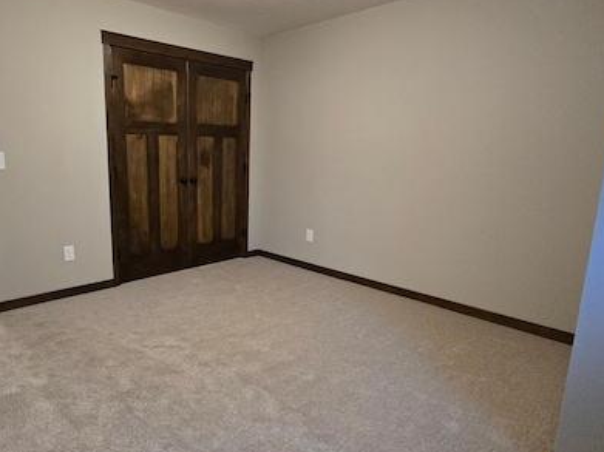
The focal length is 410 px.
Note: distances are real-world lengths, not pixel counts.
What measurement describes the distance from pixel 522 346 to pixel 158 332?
7.82 feet

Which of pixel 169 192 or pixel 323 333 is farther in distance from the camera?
pixel 169 192

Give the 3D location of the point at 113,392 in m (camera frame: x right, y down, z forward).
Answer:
(-0.96, 0.85, 1.93)

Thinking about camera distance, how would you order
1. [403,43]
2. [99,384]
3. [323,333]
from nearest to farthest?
[99,384]
[323,333]
[403,43]

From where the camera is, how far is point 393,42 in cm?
348

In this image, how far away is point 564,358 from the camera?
2.71m

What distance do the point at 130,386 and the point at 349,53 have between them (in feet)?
10.6

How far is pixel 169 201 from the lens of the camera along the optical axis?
12.6 feet

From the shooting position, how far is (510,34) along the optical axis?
297 cm

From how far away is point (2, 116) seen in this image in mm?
2605

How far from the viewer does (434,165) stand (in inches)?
133

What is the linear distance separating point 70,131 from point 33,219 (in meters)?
0.75

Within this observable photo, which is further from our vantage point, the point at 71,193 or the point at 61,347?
the point at 71,193

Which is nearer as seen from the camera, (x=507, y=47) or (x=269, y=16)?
(x=507, y=47)

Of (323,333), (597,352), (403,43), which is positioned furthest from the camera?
(403,43)

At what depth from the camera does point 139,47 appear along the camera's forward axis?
335 centimetres

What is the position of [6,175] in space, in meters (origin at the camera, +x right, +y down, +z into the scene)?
(-2.16, -0.37, 2.69)

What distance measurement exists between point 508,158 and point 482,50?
79 centimetres

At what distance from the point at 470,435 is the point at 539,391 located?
65cm

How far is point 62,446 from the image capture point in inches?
61.0

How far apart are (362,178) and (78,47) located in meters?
2.61

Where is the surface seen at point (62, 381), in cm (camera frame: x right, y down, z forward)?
(-127, 83, 198)

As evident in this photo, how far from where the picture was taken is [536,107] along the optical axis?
9.61ft
